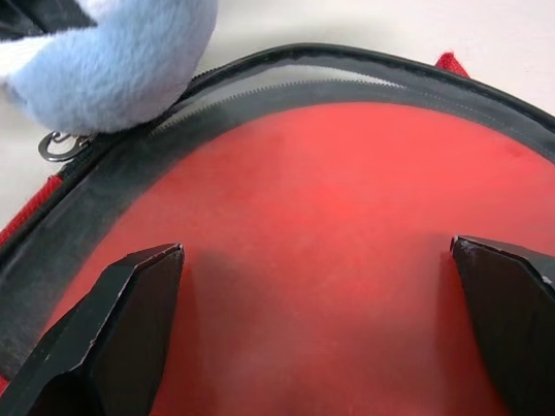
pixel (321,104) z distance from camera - 5.5 inches.
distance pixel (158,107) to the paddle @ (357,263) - 2.7 inches.
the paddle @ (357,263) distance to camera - 4.3 inches.
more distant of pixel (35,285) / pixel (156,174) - Pixel (156,174).
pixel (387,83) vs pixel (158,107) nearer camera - Pixel (158,107).
